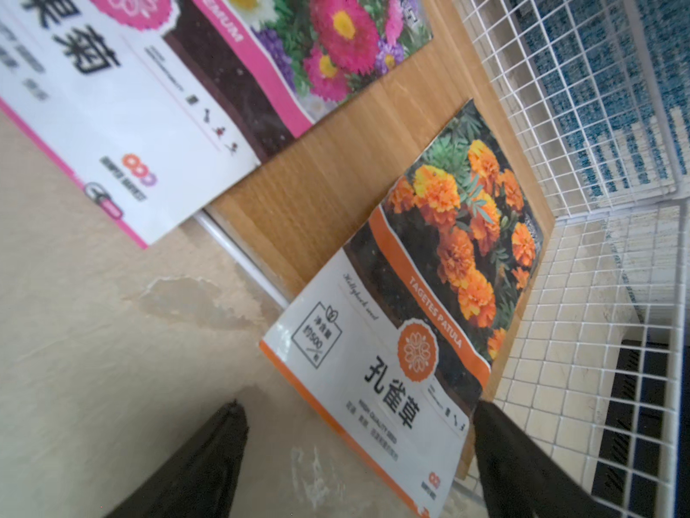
What is the depth value of pixel (139, 466), in centimeters?
8.8 cm

What is the Euclidean distance between pixel (398, 141) and pixel (635, 134), in centimeters?
31.9 cm

What distance separates pixel (491, 127) from the camera, in centimeters?
19.1 cm

Please tell me the depth of pixel (398, 141) as seen from the camera. Give it in centimeters.
14.1 cm

Quick one: depth of pixel (226, 88), in centimeters?
9.7 cm

Find out if pixel (635, 134) is farther than 50 cm from the camera
(Y/N)
N

How far into the scene is pixel (684, 80), counting from the camera, in centimeters?
24.3 cm

